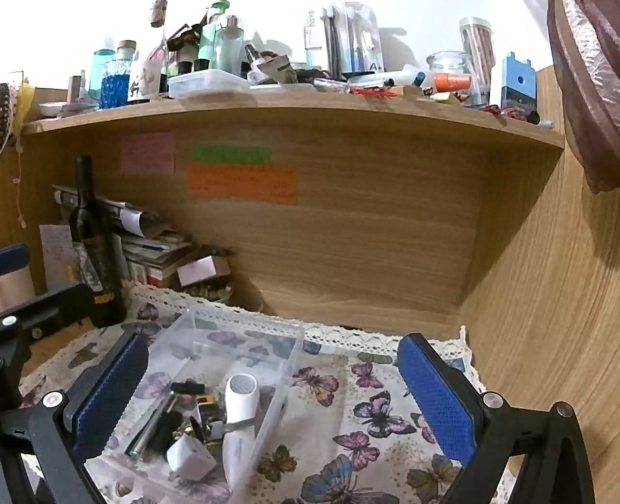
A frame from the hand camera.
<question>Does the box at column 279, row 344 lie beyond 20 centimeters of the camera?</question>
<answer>yes</answer>
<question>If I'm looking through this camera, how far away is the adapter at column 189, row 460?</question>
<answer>19.7 centimeters.</answer>
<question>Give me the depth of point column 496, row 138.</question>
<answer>It's roughly 26.7 centimeters from the lens.</answer>
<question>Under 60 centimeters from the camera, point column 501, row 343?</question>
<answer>yes</answer>
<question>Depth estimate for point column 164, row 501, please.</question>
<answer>Roughly 17.5 centimeters.</answer>
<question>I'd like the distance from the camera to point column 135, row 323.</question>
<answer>Somewhere near 41.3 centimeters.</answer>
